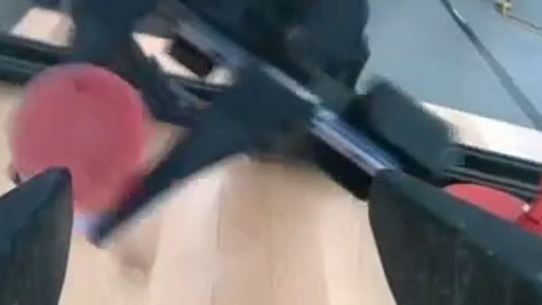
Please estimate how far pixel (288, 53) lies from pixel (351, 256). Answer in cm. A rough figure will do. Write numbers in words.
Answer: thirty-six centimetres
Depth comparison between pixel (132, 283) and pixel (248, 176): which is farther?
Answer: pixel (248, 176)
How far away from the viewer does pixel (288, 53) sit, in cm? A rough figure will do. Write numbers in words.
Answer: twenty centimetres
Looking at this photo, would you say pixel (323, 85) is nearer to the camera than pixel (337, 265)? Write 1 for yes and 0 for no.
Answer: 1
Could you estimate how far pixel (195, 202) is from the camera, in cm? A rough figure will do. Write numbers in words.
Answer: fifty-two centimetres
Depth to pixel (351, 256), please. Answer in cm. A rough figure will do. Write numbers in words.
Answer: fifty-two centimetres
